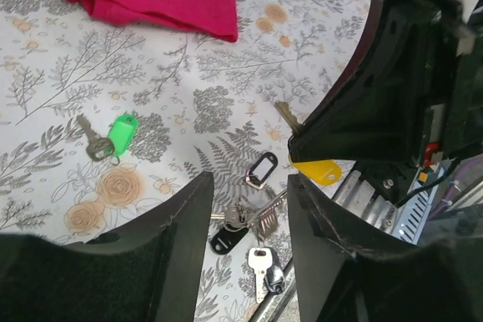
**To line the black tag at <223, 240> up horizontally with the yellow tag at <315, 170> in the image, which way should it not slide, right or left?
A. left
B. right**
A.

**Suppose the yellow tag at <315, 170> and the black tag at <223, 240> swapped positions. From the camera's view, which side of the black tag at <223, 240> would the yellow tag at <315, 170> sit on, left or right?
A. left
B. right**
A.

